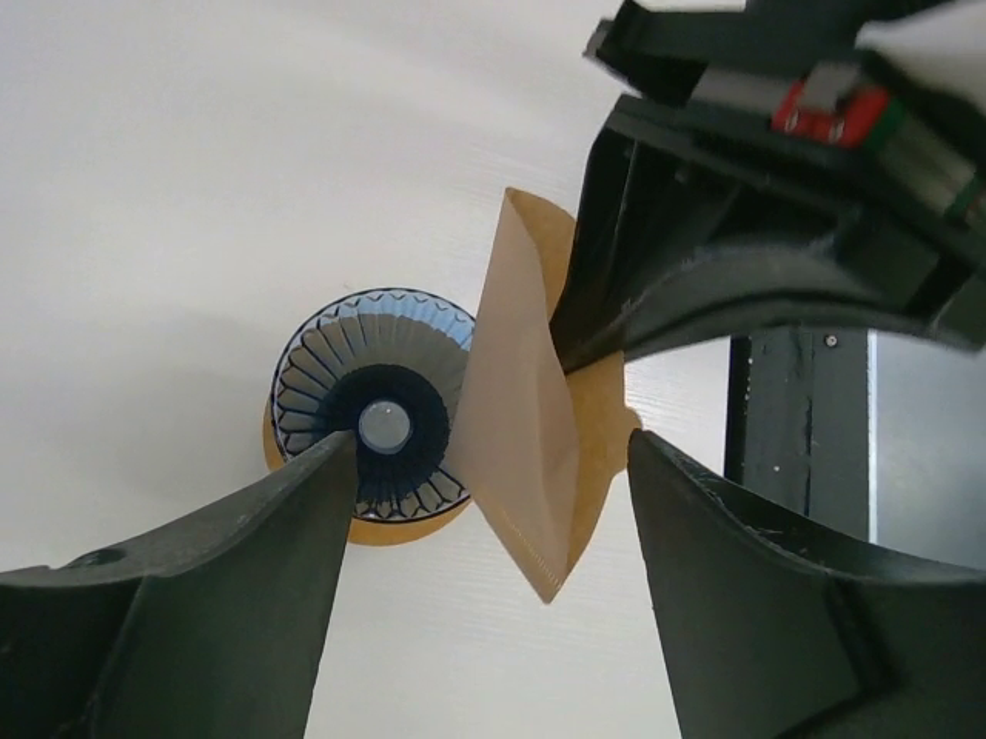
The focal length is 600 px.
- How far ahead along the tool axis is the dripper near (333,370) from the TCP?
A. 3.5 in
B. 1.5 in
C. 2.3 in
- A. 3.5 in
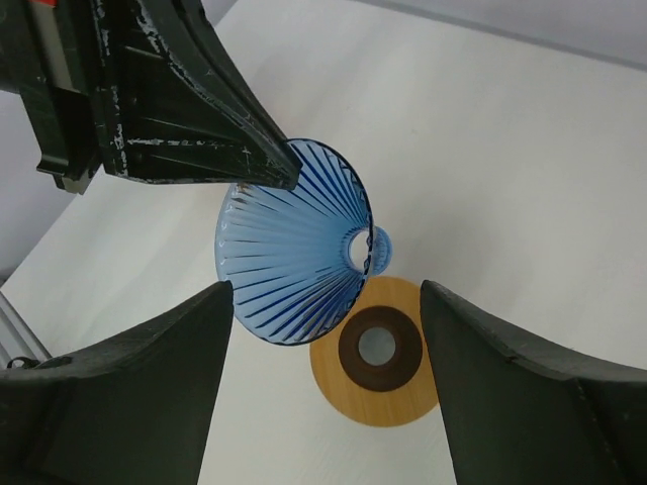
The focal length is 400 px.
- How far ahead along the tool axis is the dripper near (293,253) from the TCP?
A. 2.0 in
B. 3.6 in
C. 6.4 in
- A. 2.0 in
